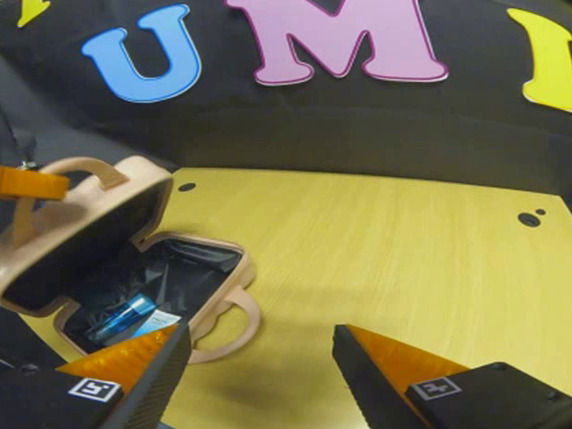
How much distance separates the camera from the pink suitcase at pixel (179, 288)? 42.0 centimetres
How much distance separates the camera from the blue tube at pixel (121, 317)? 35.0 centimetres
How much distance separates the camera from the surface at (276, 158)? 71.9 centimetres
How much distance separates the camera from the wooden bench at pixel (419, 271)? 39.5 centimetres
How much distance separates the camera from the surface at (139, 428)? 5.2 centimetres
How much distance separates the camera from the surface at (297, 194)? 64.0 centimetres
